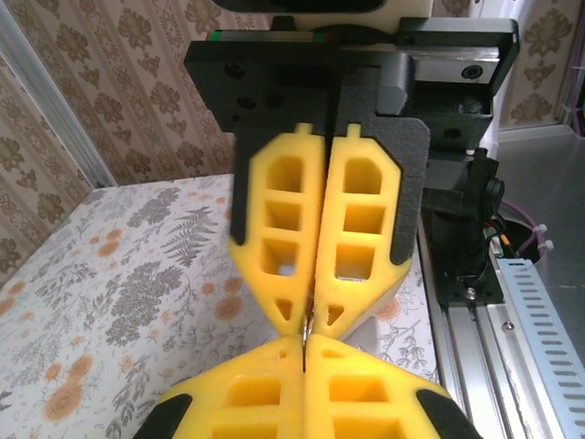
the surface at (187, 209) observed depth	70 cm.
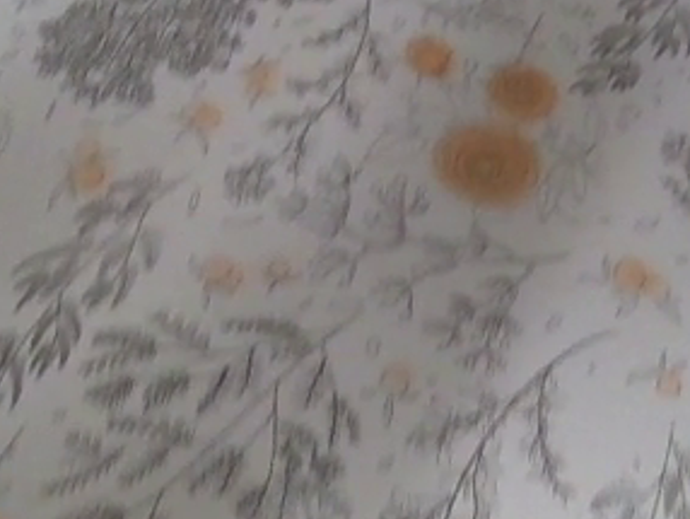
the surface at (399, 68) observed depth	37 cm.
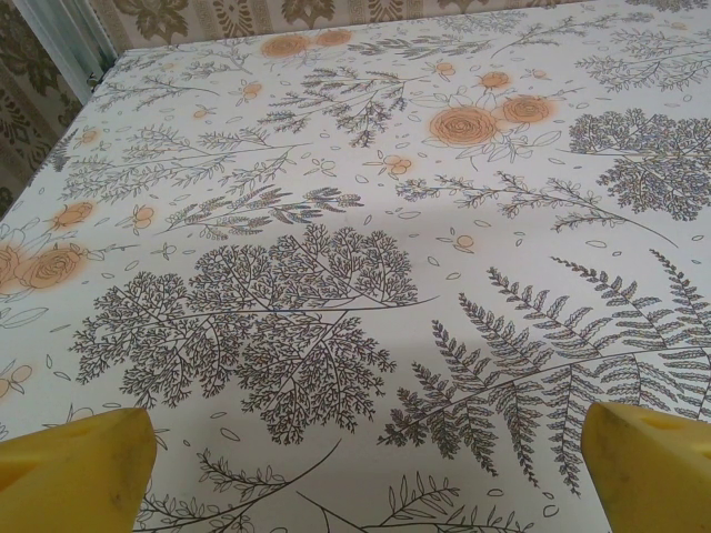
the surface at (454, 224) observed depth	21 cm.
